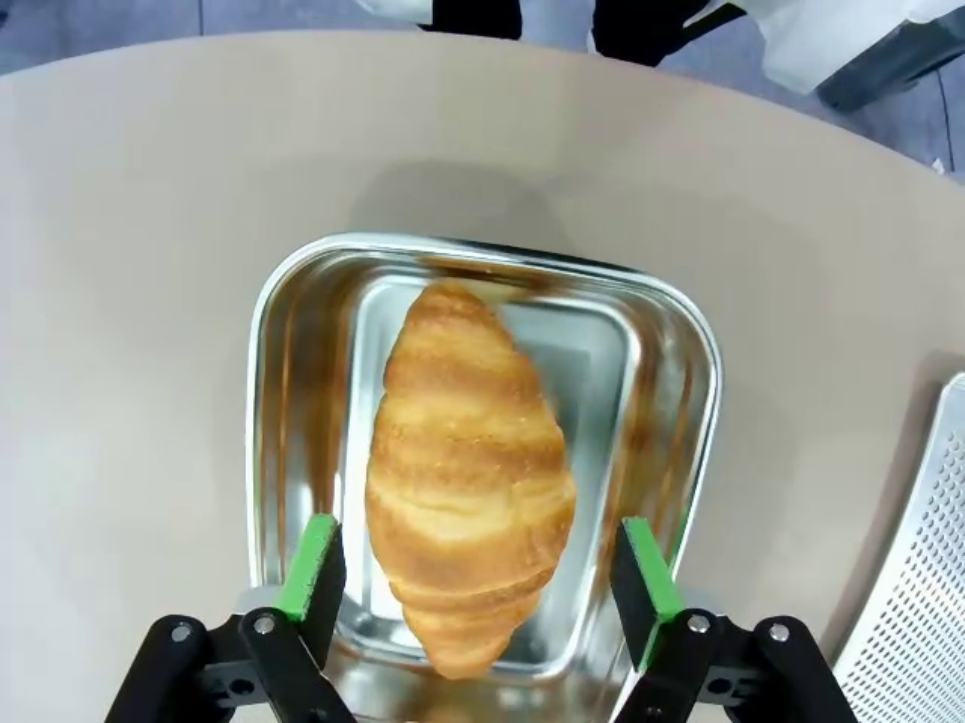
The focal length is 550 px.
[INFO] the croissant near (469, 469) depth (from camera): 152 mm
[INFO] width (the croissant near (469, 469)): 64 mm
